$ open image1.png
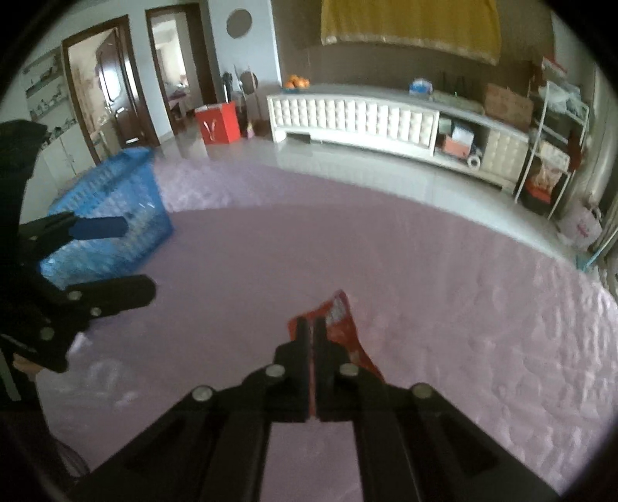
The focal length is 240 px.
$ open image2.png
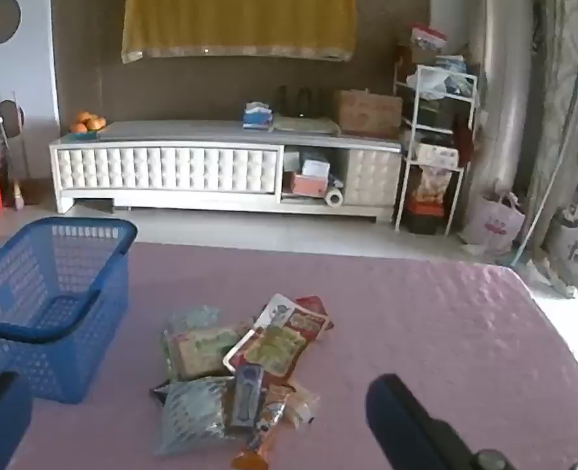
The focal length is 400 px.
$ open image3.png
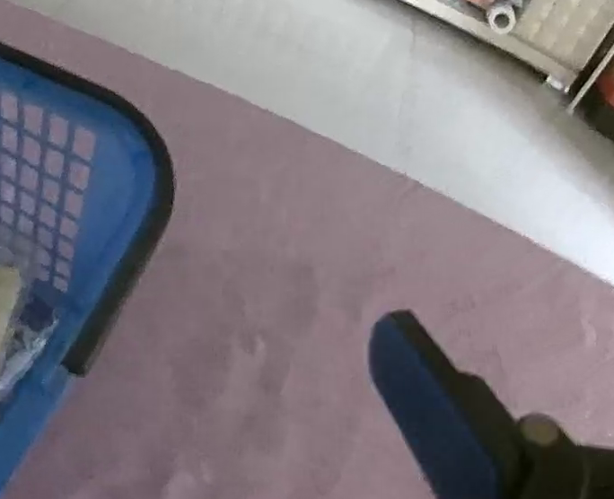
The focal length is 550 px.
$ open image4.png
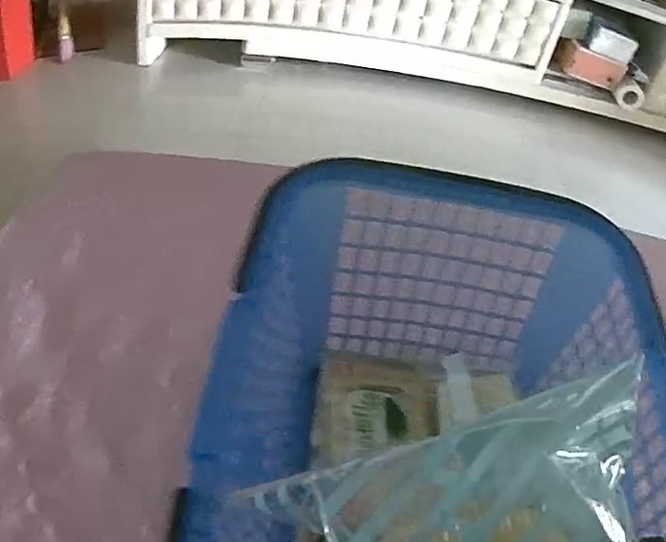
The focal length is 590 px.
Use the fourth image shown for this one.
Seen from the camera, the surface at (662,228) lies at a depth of 125 cm.
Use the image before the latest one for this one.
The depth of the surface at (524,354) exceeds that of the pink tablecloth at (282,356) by 7 cm.
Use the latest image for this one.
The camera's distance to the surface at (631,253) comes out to 26 cm.
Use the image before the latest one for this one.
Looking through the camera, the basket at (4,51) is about 17 cm away.
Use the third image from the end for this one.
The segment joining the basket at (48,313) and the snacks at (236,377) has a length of 31 cm.
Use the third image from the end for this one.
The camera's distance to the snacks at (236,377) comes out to 40 cm.
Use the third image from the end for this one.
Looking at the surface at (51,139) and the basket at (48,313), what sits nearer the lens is the basket at (48,313).
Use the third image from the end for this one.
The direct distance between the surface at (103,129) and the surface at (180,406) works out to 182 cm.
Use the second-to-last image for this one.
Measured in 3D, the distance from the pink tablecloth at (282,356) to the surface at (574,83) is 155 cm.
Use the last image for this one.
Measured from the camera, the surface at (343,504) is 10 cm away.
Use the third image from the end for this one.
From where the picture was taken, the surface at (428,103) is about 171 cm away.
